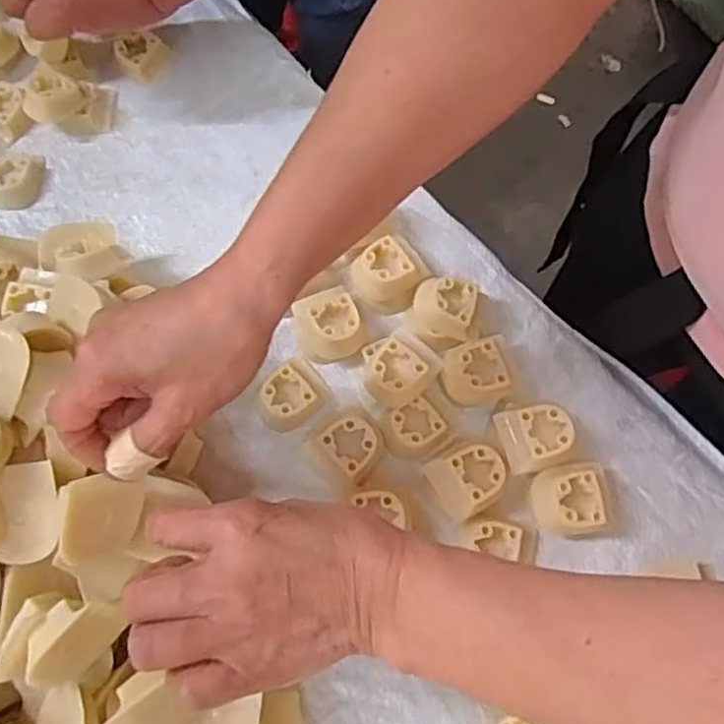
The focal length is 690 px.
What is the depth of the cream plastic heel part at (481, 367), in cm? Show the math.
Edges: (442, 385), (508, 363)
Physical size ≈ 4.5 cm
Size in the image = sqrt((508 - 442)^2 + (385 - 363)^2) = 70 px
Distance = focal length * physical size / size in the image = 690 * 4.5 / 70 = 44.4 cm
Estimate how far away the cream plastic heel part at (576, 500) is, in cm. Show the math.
Edges: (528, 500), (611, 500)
Physical size ≈ 4.9 cm
Size in the image = 611 - 528 = 83 px
Distance = focal length * physical size / size in the image = 690 * 4.9 / 83 = 40.7 cm
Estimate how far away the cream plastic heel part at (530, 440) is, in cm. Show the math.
Edges: (496, 434), (577, 434)
Physical size ≈ 5.0 cm
Size in the image = 577 - 496 = 81 px
Distance = focal length * physical size / size in the image = 690 * 5.0 / 81 = 42.6 cm
